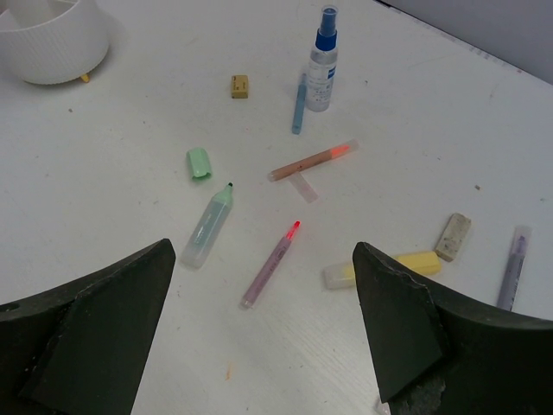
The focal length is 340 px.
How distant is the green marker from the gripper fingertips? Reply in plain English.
The gap is 8.6 inches.
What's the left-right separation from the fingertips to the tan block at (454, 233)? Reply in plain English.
Probably 7.6 inches right.
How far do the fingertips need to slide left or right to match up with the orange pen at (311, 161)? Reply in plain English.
Something like 1.8 inches right.
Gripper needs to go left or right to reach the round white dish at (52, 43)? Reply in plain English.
The answer is left.
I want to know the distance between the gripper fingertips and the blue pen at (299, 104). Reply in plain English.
About 13.5 inches.
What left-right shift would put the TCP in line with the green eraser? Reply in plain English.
Best guess: 3.4 inches left.
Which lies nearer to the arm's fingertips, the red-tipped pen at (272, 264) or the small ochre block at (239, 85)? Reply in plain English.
The red-tipped pen, it's closer.
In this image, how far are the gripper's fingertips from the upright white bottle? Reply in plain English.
12.1 inches from the fingertips.
